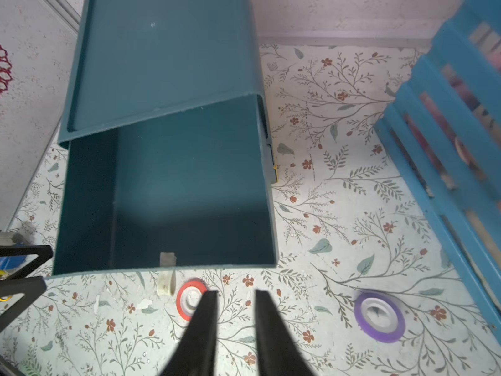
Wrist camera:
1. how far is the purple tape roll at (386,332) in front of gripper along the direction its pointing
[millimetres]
103 millimetres.
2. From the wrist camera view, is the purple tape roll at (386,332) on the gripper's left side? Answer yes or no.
no
